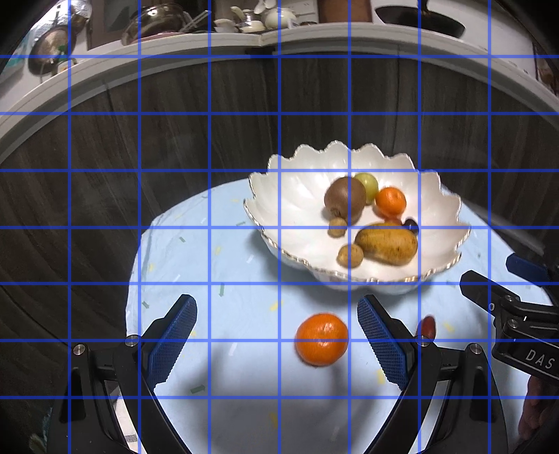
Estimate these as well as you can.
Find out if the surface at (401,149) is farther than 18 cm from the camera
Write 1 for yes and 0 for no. 1
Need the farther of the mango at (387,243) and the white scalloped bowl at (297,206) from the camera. the white scalloped bowl
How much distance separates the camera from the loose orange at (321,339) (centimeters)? ~15.0 cm
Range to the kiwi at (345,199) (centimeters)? ~25.4 cm
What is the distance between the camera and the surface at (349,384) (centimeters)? ~14.5 cm
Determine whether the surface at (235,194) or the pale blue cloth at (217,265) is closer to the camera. the pale blue cloth at (217,265)
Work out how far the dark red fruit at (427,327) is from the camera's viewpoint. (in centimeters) ~15.7 cm
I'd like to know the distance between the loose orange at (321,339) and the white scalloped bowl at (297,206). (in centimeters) ~20.7 cm
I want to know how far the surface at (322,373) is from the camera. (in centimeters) ~15.6 cm
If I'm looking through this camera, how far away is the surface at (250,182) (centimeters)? ~26.4 cm
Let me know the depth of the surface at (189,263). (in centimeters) ~25.9 cm
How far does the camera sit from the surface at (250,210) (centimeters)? ~22.1 cm
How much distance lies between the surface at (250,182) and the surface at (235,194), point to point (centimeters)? ~11.8 cm
